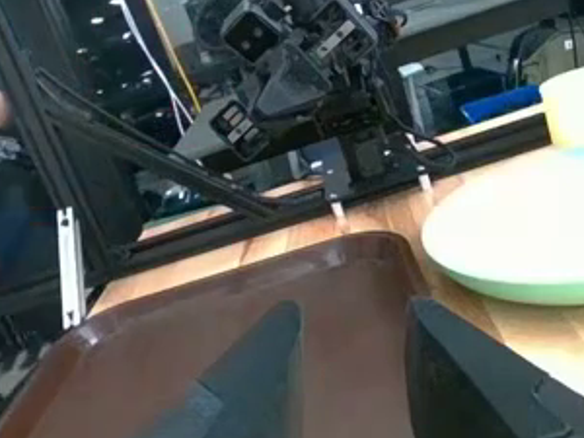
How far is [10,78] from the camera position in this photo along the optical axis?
2.423 feet

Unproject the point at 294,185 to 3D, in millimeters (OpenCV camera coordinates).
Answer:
(4, -48, 917)

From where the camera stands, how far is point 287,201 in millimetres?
825

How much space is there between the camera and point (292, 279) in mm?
636

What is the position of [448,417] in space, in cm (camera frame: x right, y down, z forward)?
(2.0, 2.5, 7.9)

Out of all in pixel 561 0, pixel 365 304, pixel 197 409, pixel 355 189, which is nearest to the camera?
pixel 197 409

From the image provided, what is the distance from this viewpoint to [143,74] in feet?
11.857

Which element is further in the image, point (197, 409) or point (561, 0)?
point (561, 0)

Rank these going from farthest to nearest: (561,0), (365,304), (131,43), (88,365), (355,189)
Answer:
(131,43) → (561,0) → (355,189) → (88,365) → (365,304)

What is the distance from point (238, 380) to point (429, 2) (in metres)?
1.482

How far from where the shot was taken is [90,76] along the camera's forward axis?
364.1 cm

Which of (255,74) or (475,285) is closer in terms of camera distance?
(475,285)

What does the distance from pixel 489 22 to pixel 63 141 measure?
2.478 feet

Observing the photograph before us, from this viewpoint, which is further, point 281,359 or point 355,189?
point 355,189

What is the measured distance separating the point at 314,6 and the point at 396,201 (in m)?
0.253

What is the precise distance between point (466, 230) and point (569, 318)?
6.49 inches

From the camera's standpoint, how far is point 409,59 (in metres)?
1.133

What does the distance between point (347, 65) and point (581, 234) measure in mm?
259

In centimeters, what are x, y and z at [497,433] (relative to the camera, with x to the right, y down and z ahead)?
(2.1, 2.2, 6.5)

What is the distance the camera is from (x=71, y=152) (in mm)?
798

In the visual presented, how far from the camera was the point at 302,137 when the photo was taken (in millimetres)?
746

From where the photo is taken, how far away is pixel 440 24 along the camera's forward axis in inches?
43.85

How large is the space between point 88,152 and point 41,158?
68 mm
